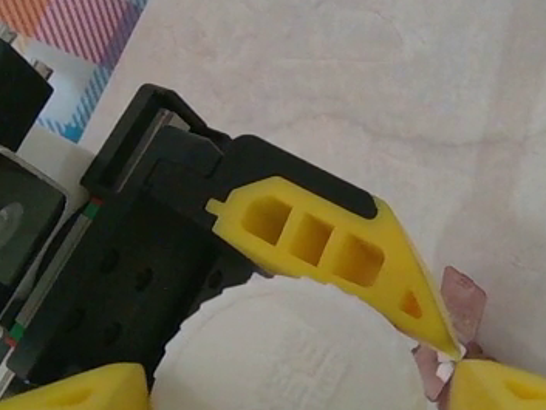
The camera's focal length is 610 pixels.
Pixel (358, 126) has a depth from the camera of 44.0 centimeters.
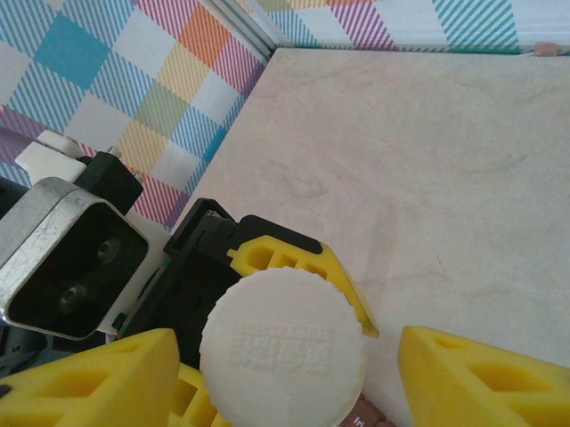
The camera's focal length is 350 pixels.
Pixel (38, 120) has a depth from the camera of 59.0 centimeters.
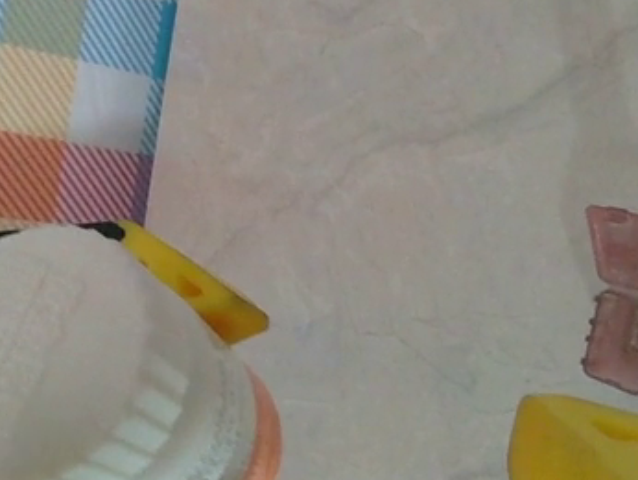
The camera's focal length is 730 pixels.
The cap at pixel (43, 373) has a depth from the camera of 10.2 centimeters.
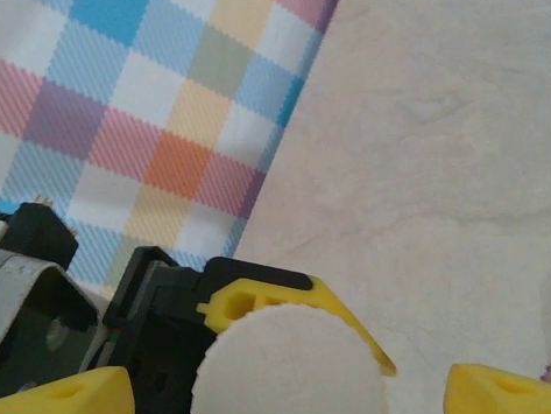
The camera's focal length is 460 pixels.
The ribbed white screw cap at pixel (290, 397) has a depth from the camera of 9.0 centimeters.
